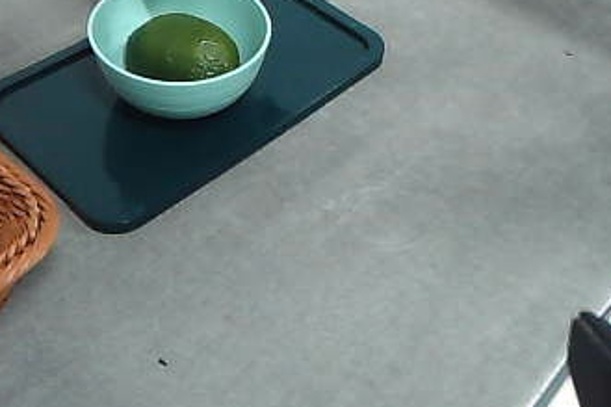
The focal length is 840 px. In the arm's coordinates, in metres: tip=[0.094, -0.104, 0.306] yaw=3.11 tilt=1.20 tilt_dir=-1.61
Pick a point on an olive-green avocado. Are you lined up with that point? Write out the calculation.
Olive-green avocado: at (179, 47)
Going straight down, the gripper lands: below the image
Gap right in the image: about -0.055 m
Gap up in the image: about 0.387 m
Image right, in the arm's axes = (cos(yaw), sin(yaw)) = (cos(3.11), sin(3.11)) = (-1.000, 0.032)
Image up, in the arm's axes = (-sin(yaw), cos(yaw)) = (-0.032, -1.000)
Move = gap right * image right + gap up * image up = -0.055 * (-1.000, 0.032) + 0.387 * (-0.032, -1.000) = (0.043, -0.389) m
New position = tip + move = (0.094, -0.104) + (0.043, -0.389) = (0.137, -0.493) m
Length of the move = sqrt(0.043^2 + (-0.389)^2) = 0.391 m
Lined up (within 0.02 m)? 0.391 >= 0.02, so no
